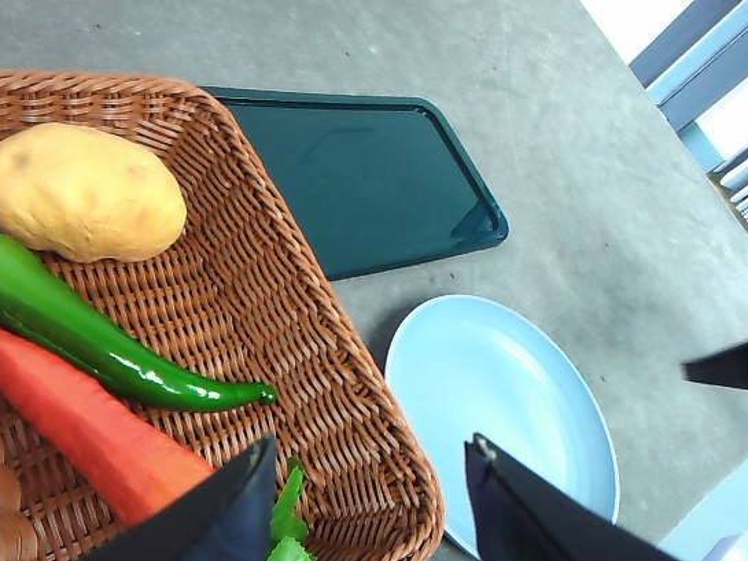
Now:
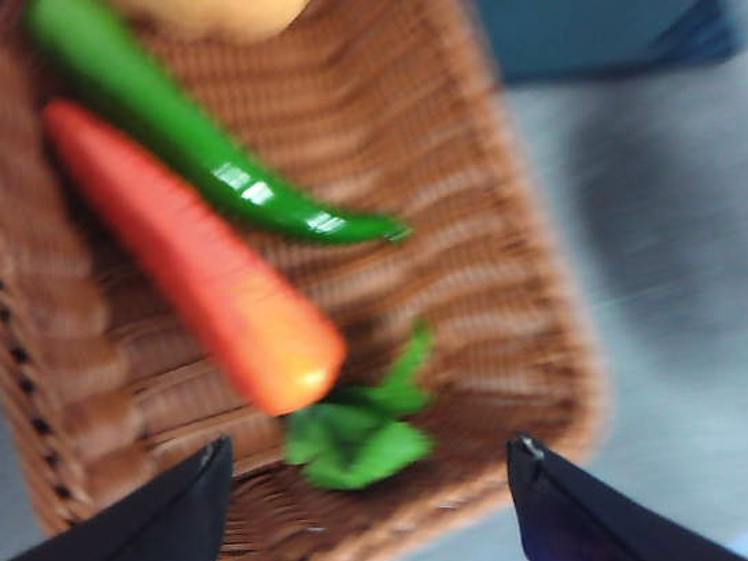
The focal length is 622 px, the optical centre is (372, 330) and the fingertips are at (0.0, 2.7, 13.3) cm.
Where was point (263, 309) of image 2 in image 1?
[166, 465]
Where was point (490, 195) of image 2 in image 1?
[339, 354]
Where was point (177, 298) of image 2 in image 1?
[90, 467]
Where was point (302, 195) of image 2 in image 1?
[190, 373]
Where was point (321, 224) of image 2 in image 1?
[208, 393]
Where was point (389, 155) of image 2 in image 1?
[253, 335]
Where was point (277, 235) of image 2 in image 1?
[171, 406]
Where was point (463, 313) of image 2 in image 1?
[329, 451]
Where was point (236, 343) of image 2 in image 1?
[144, 496]
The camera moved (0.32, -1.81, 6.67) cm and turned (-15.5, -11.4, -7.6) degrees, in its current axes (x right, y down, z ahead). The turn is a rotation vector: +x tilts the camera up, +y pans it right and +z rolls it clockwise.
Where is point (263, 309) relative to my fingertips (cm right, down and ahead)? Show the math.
In image 1: (166, 465)
Lens distortion: small
Without the rotation = (166, 465) rotated by (15.5, 11.4, 7.6) degrees = (295, 274)
Parallax in y = 274 - 309 = -35 px
Pixels from centre = 274 - 330 = -56 px
Depth = (focal length * move down - pixels from centre * move ahead) / parallax = (622 * (-1.81) - (-56) * 6.67) / (-35) = (-1125.82 - (-373.52)) / (-35) = -752.3 / (-35) = 21.5 cm
Right of the camera = (x - centre x) * depth / focal length = (263 - 372) * 21.5 / 622 = -3.8 cm
Down from the camera = (y - centre y) * depth / focal length = (309 - 330) * 21.5 / 622 = -0.7 cm
Offset = (right, down, depth) - fingertips = (-3.8, -0.7, 21.5) - (0.0, 2.7, 13.3) = (-3.8, -3.4, 8.2) cm
If I closed now, would that point be between the fingertips? no
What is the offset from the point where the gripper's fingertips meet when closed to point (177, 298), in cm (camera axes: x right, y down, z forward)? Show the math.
In image 1: (90, 467)
Lens distortion: small
Without the rotation = (90, 467) rotated by (15.5, 11.4, 7.6) degrees = (228, 266)
Parallax in x = 228 - 177 = 51 px
Pixels from centre = 228 - 372 = -144 px
Depth = (focal length * move right - pixels from centre * move ahead) / parallax = (622 * 0.32 - (-144) * 6.67) / 51 = (199.04 - (-960.48)) / 51 = 1159.52 / 51 = 22.7 cm
Right of the camera = (x - centre x) * depth / focal length = (177 - 372) * 22.7 / 622 = -7.1 cm
Down from the camera = (y - centre y) * depth / focal length = (298 - 330) * 22.7 / 622 = -1.2 cm
Offset = (right, down, depth) - fingertips = (-7.1, -1.2, 22.7) - (0.0, 2.7, 13.3) = (-7.1, -3.9, 9.4) cm
If I closed now, would that point be between the fingertips? no
